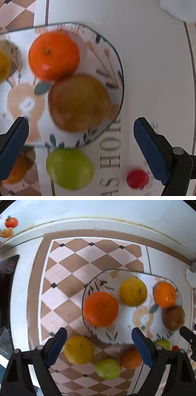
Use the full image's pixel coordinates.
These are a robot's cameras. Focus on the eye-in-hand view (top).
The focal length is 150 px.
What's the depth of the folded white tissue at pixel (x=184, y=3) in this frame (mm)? Close to 186mm.
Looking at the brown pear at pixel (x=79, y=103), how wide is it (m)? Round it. Best guess: 0.06m.
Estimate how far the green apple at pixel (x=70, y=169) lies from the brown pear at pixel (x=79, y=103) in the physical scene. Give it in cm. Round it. I get 8cm.
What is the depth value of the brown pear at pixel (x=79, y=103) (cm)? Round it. It's roughly 14cm from the lens.
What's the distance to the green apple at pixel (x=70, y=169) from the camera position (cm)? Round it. It's about 15cm away.
